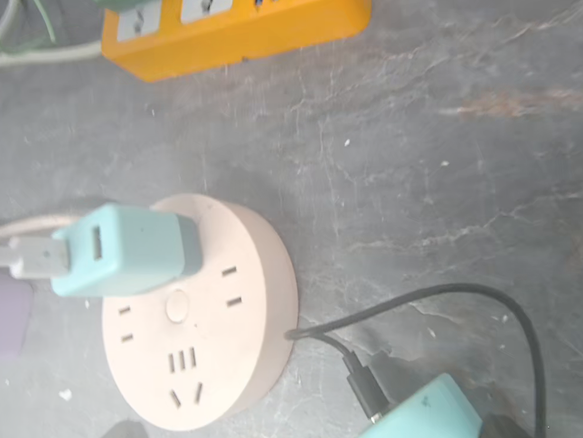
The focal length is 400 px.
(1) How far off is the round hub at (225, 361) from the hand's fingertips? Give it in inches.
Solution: 3.3 in
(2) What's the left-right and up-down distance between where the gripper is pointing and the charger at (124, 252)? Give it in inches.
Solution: 2.6 in to the left, 0.4 in up
